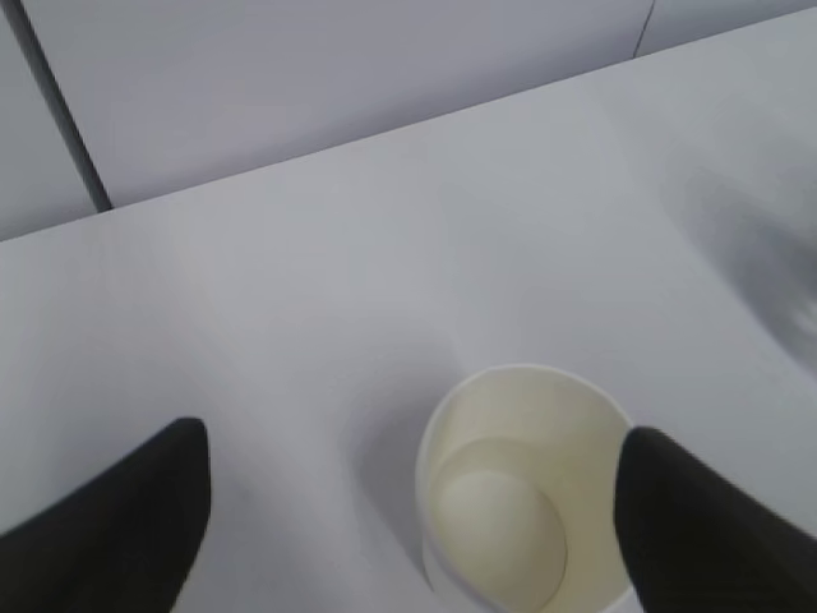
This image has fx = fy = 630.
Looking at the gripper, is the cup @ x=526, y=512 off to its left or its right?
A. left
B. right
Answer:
B
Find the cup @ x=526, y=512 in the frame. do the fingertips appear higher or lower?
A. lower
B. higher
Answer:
B
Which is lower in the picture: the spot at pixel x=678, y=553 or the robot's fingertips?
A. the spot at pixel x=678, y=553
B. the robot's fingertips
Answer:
A
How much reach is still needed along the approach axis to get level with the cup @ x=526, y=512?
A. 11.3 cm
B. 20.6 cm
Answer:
A
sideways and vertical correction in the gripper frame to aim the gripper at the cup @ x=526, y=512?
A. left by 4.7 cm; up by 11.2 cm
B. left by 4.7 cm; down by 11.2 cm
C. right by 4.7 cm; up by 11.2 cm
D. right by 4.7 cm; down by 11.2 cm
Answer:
D
